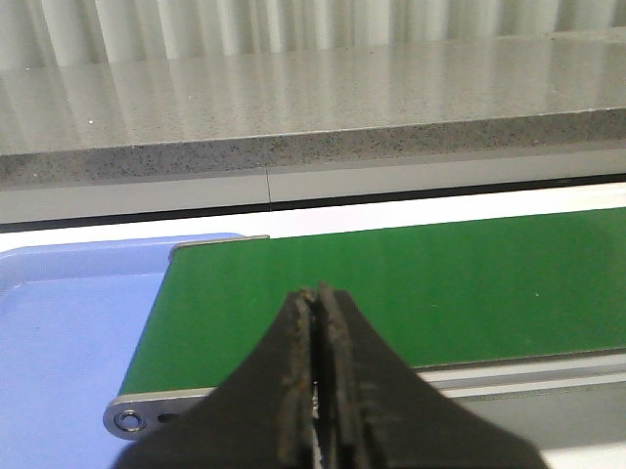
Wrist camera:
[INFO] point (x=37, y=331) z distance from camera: 40 cm
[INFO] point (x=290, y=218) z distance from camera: 55 cm
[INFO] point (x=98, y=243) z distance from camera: 47 cm
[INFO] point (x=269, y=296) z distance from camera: 32 cm
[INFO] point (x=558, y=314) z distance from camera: 28 cm
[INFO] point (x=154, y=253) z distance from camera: 46 cm
